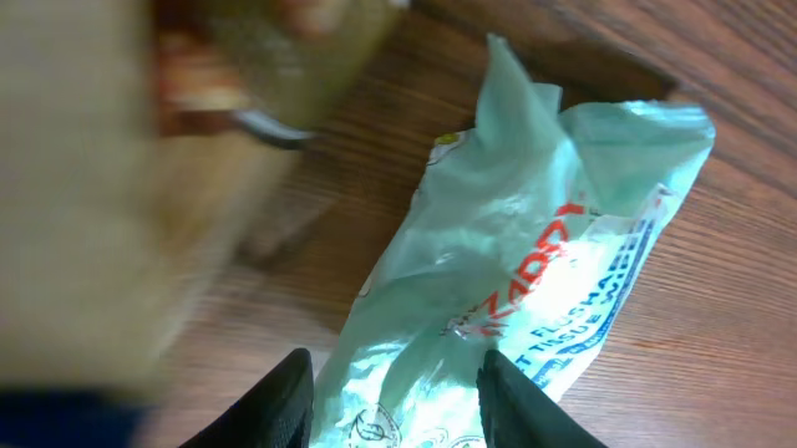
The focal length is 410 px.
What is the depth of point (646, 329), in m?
0.154
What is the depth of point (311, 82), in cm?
6.3
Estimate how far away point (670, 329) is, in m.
0.157
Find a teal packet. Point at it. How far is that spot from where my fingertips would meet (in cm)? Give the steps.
Where the fingertips would meet: pixel (394, 370), depth ≈ 9.5 cm
Teal packet: pixel (552, 192), depth ≈ 8.1 cm
Forward = object depth - fingertip depth = 8.1 - 9.5 = -1.4 cm
Right of the fingertips ≈ 3.2 cm
Down from the fingertips ≈ -4.1 cm
Total distance = √(forward² + right² + down²) = √((-1.4)² + 3.2² + (-4.1)²) = 5.4 cm
